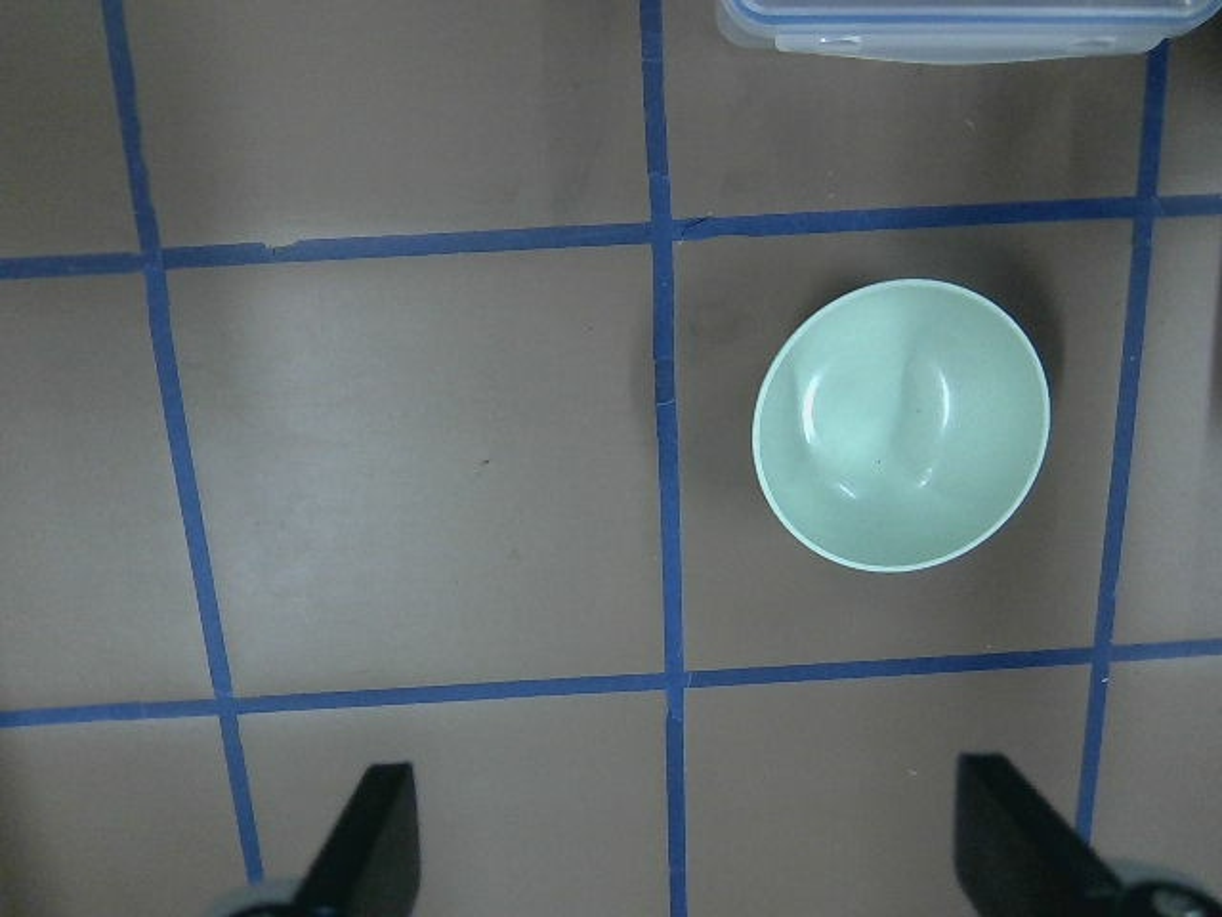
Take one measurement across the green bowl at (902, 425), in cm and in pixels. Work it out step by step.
True size ≈ 13.4 cm
Opposite edges: (793, 533), (1009, 317)
Size in the image = √((1009 − 793)² + (533 − 317)²) = 305 px
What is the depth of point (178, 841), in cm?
50.3
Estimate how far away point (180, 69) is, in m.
0.405
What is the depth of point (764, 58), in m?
0.411
